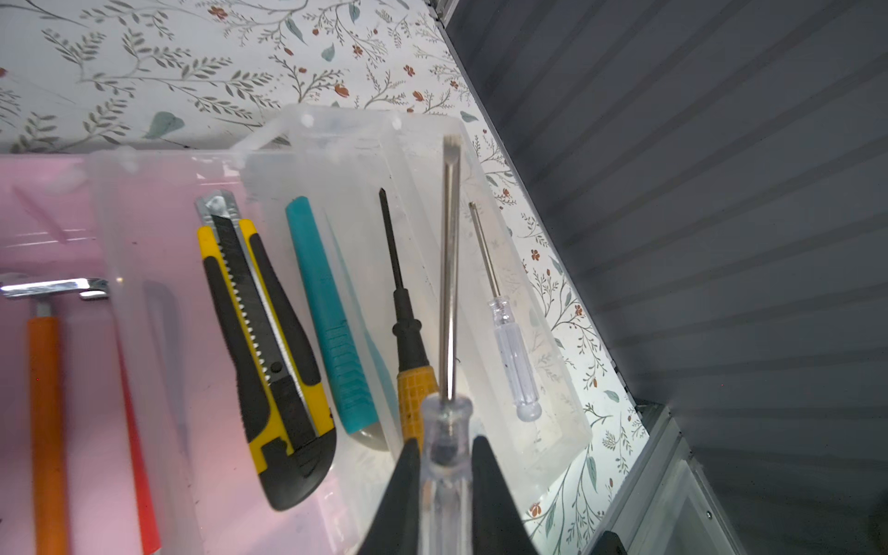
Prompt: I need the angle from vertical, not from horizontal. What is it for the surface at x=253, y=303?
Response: 86 deg.

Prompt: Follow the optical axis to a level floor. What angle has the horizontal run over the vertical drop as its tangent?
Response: 36 deg.

